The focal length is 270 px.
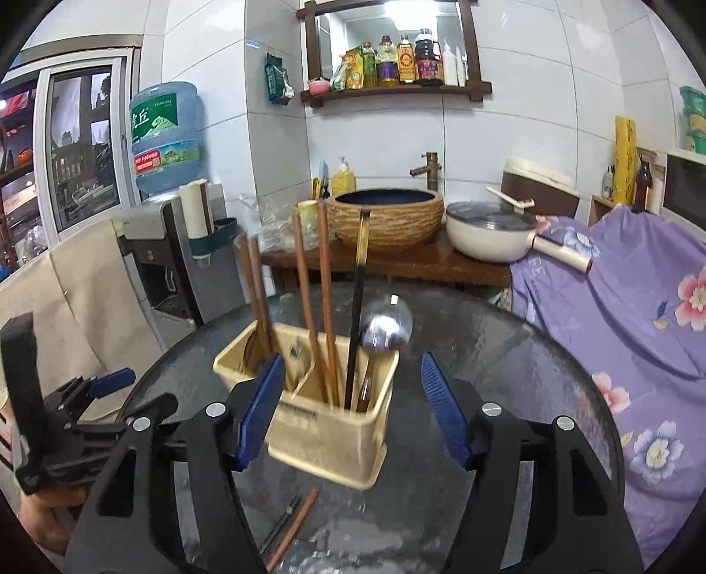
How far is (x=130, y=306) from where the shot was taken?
32.40 inches

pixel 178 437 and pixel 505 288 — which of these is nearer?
pixel 178 437

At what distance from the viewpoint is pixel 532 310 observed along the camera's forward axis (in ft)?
1.980

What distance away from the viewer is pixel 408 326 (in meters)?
0.214

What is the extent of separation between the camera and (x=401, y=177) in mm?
1061

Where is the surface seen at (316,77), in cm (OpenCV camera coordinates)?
(-15.9, -90.2, 92.3)

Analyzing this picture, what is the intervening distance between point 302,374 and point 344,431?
102mm

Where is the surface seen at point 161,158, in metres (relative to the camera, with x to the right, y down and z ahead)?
(-0.612, -0.404, 0.638)

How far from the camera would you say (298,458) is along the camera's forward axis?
0.256 metres

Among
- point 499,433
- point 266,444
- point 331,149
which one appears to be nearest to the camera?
point 499,433

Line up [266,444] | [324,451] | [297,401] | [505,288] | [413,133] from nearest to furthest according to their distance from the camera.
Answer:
1. [297,401]
2. [324,451]
3. [266,444]
4. [505,288]
5. [413,133]

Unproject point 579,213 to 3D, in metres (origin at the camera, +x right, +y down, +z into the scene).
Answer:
(0.994, -0.312, 0.849)

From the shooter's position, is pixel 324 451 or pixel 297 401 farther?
pixel 324 451

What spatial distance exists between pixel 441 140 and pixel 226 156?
822 mm

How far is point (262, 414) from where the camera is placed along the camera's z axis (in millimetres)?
86

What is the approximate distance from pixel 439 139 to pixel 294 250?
71.5cm

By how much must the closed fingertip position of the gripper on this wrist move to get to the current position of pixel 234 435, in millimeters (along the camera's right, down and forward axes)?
(-37, 9, -61)

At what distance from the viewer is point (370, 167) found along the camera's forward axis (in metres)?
1.080

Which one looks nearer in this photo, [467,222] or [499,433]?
[499,433]

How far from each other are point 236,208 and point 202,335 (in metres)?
0.562

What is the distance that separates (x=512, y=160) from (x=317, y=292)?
792 mm

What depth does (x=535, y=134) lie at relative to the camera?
30.73 inches

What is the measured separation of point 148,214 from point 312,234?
1.840 feet

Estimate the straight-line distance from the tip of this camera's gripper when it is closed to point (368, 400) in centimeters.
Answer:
10.8

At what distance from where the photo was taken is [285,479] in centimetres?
24.4

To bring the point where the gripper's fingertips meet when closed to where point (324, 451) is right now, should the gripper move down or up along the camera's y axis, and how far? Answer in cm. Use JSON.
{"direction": "down", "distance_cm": 11.3}

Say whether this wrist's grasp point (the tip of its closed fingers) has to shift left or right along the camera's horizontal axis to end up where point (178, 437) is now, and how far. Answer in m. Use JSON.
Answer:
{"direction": "left", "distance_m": 0.057}
